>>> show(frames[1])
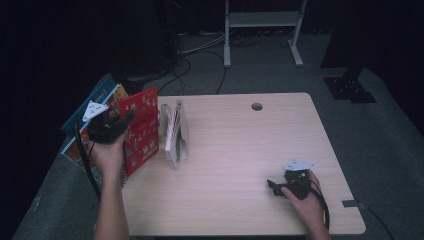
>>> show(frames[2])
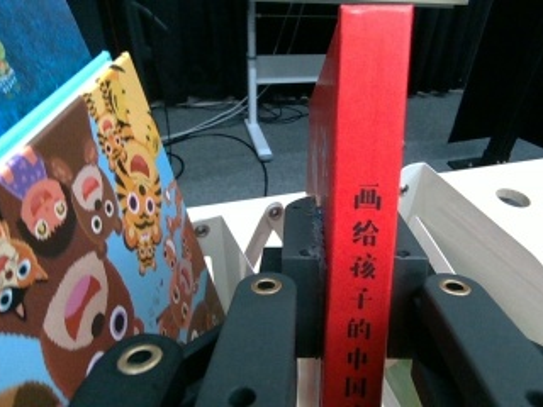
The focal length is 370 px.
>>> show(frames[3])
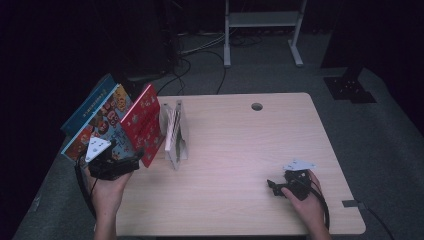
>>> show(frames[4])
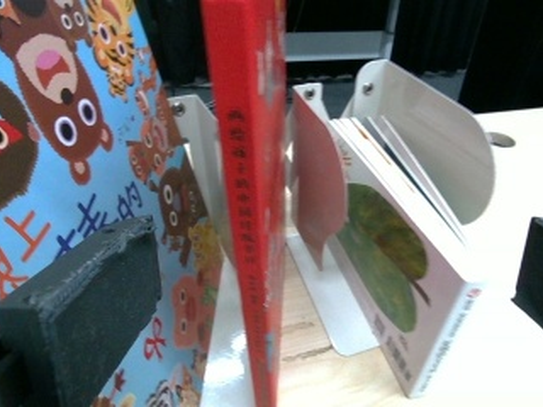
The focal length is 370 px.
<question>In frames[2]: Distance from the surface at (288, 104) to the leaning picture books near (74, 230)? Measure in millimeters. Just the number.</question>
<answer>2412</answer>
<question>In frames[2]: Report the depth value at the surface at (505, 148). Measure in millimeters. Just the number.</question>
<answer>1647</answer>
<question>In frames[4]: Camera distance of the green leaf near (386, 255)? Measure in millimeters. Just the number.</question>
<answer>242</answer>
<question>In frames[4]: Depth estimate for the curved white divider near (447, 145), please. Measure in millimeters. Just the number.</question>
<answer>234</answer>
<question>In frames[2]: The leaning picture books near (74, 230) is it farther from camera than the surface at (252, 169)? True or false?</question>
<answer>false</answer>
